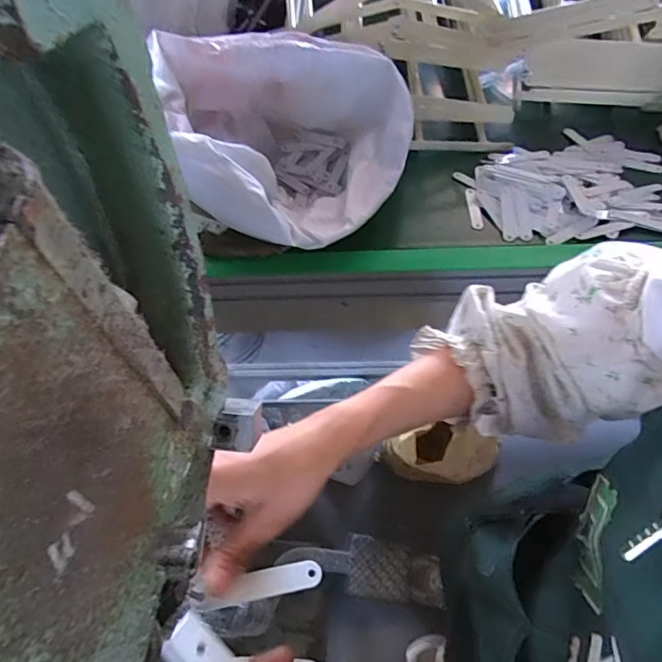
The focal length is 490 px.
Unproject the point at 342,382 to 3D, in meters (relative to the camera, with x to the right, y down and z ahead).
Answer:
(0.033, 0.150, 1.418)

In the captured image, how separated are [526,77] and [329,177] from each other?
39.7 centimetres

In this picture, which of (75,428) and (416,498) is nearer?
(75,428)

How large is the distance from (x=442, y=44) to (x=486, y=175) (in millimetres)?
240

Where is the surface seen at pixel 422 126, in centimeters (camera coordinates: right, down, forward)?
(16.6, -36.9, 88.7)

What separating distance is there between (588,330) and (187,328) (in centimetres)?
23.6

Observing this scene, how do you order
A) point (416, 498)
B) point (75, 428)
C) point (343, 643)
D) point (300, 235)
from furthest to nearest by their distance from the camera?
point (416, 498) → point (343, 643) → point (300, 235) → point (75, 428)

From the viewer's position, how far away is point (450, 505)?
1.314 m

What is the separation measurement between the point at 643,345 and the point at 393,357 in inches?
47.13

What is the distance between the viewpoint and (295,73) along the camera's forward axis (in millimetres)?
699

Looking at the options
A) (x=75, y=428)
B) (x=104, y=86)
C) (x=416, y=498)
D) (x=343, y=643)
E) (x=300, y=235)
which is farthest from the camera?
(x=416, y=498)

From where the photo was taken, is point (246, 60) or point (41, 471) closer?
point (41, 471)

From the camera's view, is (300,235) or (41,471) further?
(300,235)

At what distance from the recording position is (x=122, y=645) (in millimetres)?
141

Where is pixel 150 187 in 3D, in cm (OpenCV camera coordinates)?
(-6.4, -5.1, 17.3)

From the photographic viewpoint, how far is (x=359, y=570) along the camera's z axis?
3.768ft

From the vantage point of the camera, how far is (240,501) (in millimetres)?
314

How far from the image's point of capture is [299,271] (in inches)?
29.16

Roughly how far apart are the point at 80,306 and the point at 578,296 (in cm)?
29.1

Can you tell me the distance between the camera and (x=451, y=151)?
0.860 metres

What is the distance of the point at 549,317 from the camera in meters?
0.321

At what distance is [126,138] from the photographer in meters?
0.159

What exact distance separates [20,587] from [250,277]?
0.665 meters
